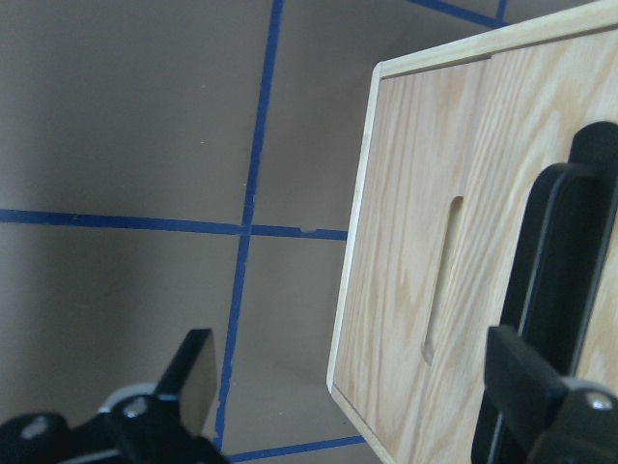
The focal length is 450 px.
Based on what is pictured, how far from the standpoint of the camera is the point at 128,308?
1.242 ft

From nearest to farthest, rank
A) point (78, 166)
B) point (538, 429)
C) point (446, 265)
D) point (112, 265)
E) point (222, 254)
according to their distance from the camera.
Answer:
point (538, 429) → point (446, 265) → point (78, 166) → point (112, 265) → point (222, 254)

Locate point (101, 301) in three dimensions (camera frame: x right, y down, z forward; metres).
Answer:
(-0.176, 0.058, 0.369)

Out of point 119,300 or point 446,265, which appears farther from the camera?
point 119,300

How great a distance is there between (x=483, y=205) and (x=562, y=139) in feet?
0.192

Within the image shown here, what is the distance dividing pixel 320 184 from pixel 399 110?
0.097 m

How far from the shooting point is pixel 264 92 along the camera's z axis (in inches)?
15.03

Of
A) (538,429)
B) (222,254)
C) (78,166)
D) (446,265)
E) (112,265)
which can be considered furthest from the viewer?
(222,254)

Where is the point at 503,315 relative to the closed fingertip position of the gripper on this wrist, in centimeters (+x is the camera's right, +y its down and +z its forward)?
(8.1, 0.3, 6.5)

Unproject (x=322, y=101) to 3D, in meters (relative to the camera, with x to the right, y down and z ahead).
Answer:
(0.004, -0.115, 0.402)

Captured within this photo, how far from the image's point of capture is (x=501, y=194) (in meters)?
0.258

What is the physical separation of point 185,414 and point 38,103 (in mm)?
304

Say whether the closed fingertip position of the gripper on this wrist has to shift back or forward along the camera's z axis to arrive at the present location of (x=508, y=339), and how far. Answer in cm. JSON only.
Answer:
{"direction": "back", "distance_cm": 2.6}

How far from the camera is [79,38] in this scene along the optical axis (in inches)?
12.83

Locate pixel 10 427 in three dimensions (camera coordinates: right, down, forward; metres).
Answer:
(-0.064, 0.041, 0.093)

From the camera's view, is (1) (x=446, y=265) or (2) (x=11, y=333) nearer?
(1) (x=446, y=265)

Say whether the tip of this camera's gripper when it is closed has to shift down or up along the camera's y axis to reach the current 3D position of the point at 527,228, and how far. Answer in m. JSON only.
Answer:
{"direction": "up", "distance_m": 0.040}

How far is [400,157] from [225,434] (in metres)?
0.309

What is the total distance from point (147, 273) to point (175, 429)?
1.015 ft

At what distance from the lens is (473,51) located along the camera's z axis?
0.290 m

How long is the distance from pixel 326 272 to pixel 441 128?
18.4 cm

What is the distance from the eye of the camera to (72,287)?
359mm

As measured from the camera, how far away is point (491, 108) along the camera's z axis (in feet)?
0.881

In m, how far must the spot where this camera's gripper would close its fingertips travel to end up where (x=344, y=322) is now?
0.283

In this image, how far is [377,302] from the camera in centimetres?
38.3

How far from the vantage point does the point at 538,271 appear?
206 millimetres
